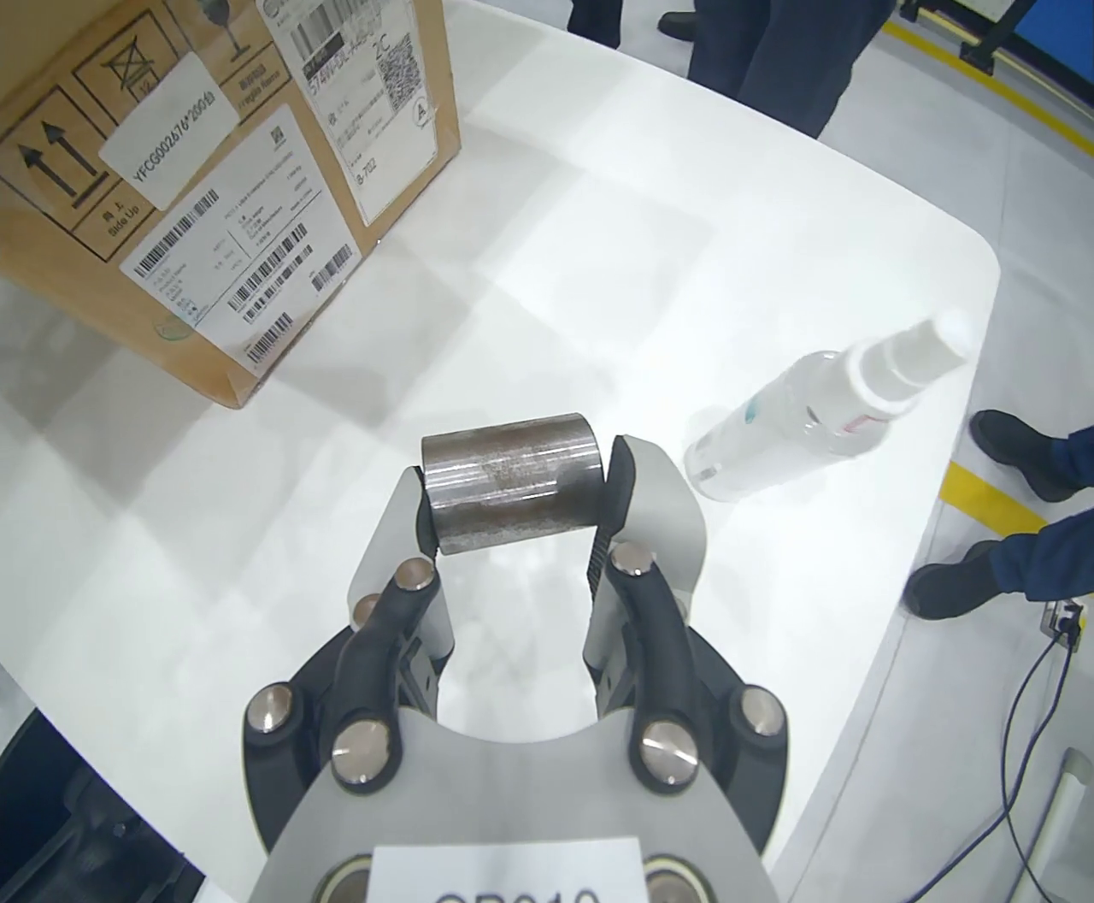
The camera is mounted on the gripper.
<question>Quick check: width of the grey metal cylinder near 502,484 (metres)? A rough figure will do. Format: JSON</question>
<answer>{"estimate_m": 0.03}</answer>
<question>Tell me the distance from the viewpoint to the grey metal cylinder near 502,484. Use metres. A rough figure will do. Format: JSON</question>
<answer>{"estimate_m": 0.11}</answer>
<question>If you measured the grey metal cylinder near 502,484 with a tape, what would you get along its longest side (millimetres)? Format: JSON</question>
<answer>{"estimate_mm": 46}</answer>
